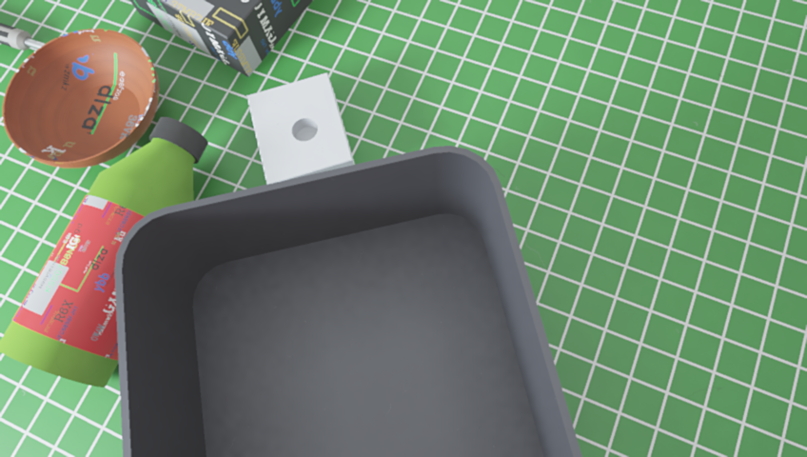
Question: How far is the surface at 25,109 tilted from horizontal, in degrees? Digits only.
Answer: 57

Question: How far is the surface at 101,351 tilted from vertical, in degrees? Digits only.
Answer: 20

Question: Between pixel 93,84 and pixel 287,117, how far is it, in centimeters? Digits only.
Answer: 14.8

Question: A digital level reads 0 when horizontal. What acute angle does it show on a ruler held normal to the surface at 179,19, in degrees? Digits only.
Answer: 0

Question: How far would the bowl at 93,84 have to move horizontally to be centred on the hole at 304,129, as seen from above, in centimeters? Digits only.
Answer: 14.3

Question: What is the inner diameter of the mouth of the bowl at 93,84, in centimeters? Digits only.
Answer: 9.3

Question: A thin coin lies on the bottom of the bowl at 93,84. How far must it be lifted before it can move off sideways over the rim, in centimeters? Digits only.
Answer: 2.8

